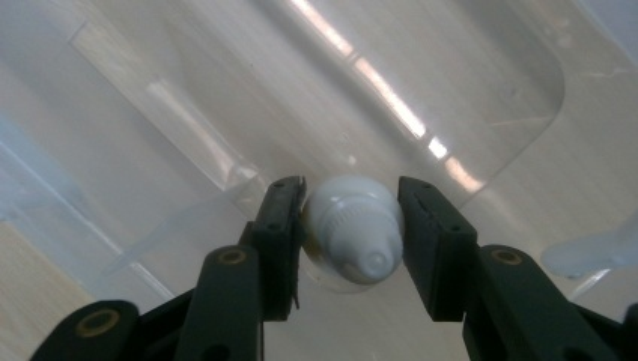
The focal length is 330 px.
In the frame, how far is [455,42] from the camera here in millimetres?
171

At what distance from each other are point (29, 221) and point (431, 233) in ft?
0.745

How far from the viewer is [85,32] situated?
17.4 centimetres

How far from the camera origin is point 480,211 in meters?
0.185

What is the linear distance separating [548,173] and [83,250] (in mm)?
272

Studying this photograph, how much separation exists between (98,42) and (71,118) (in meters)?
0.044

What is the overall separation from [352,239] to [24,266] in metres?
0.222

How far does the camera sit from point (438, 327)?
195 mm

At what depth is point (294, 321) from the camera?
0.197 metres

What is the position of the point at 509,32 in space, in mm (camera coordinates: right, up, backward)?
(100, 78, -170)

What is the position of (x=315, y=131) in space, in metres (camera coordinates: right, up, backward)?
(-0.002, 0.027, -0.180)

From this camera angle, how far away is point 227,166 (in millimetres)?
183

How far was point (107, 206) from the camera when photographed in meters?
0.188

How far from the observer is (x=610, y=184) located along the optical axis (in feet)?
0.595

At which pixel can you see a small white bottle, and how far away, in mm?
[351, 229], 78 mm
